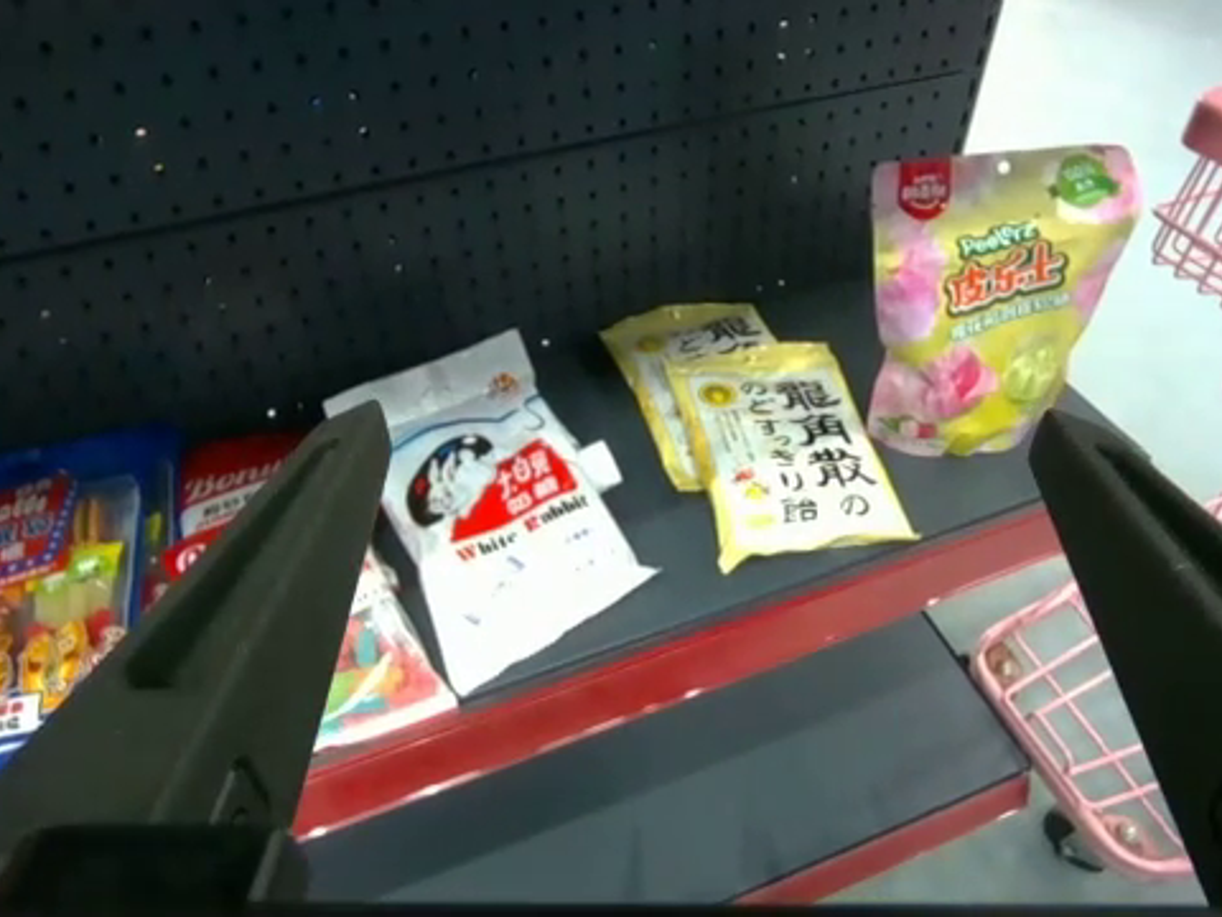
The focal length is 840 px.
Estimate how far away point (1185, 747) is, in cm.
9.4
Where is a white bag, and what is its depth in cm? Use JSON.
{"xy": [490, 497], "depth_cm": 51.5}
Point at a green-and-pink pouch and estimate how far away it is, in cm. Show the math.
Position in the image: (996, 291)
Edges: (1004, 450), (1007, 152)
Size in pixels = √((1007 - 1004)² + (450 - 152)²) = 298 px
Physical size ≈ 20.0 cm
Depth = focal length × physical size / size in pixels = 840 × 20.0 / 298 = 56.4 cm
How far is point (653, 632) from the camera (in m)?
0.497
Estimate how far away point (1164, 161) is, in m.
2.107
